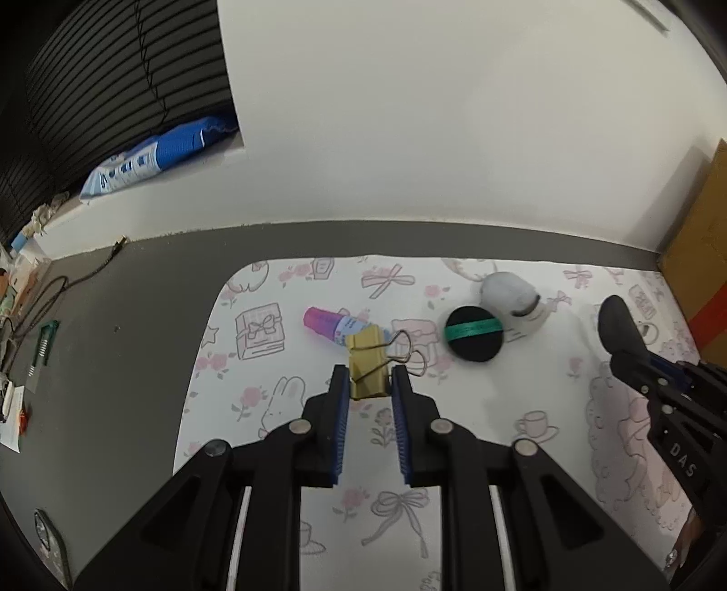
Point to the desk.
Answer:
(113,364)

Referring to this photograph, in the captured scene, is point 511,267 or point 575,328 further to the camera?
point 511,267

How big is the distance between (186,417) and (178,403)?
1.3cm

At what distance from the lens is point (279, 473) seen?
5.6 centimetres

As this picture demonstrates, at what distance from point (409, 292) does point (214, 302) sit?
0.160 meters

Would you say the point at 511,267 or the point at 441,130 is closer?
the point at 441,130

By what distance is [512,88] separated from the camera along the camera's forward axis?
0.479ft

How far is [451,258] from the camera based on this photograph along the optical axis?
230mm

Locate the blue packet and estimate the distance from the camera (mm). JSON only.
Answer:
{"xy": [150, 161], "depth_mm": 175}

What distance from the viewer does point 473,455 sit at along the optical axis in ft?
0.203

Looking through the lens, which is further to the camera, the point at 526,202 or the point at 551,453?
the point at 526,202

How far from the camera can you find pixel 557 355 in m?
0.172

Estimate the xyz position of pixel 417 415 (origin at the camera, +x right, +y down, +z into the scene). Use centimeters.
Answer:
(1.5, 3.7, 8.5)

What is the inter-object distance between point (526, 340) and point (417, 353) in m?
0.084

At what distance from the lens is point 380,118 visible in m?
0.181

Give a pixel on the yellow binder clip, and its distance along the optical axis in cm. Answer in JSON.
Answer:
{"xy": [366, 364], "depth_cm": 12.5}

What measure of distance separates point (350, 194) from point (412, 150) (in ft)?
0.231

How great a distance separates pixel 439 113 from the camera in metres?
0.174

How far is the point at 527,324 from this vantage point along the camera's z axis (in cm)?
17.3

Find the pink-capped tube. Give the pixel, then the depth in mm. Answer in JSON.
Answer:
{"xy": [333, 323], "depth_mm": 174}

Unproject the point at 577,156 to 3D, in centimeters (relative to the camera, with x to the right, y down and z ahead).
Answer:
(19.3, -13.4, 18.0)
